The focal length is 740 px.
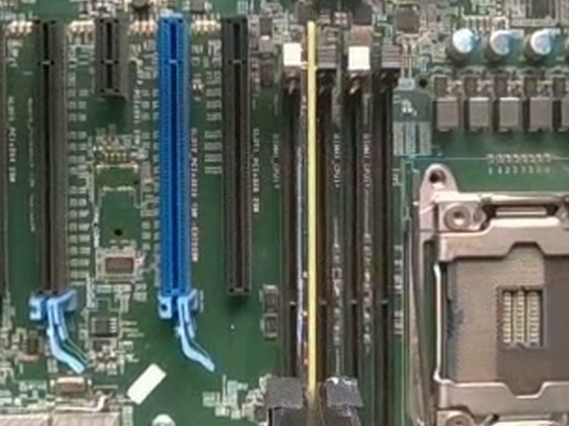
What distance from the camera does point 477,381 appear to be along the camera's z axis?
253 millimetres

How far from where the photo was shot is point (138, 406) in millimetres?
250

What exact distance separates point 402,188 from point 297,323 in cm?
5.8

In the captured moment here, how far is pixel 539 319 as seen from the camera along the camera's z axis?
25.5 centimetres

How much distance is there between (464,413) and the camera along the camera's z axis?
0.251 m

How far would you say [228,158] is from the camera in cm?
24.2

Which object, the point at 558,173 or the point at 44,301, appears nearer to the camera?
the point at 44,301

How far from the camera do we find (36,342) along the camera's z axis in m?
0.246

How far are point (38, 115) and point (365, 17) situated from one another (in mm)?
113

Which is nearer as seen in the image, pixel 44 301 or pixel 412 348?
pixel 44 301

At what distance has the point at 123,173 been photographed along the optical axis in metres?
0.246

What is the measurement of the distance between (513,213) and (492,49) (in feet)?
0.180

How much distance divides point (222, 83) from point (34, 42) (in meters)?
0.062

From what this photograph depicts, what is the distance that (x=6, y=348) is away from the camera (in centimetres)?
24.7

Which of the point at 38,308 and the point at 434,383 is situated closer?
the point at 38,308

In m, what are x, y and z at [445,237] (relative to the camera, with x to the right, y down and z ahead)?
(0.053, 0.008, 0.247)

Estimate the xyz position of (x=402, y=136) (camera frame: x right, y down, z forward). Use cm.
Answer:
(4.0, -2.6, 25.0)

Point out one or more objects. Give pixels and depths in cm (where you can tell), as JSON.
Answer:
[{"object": "ram", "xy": [314, 218]}, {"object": "CPU socket", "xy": [524, 312], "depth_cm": 25.3}]
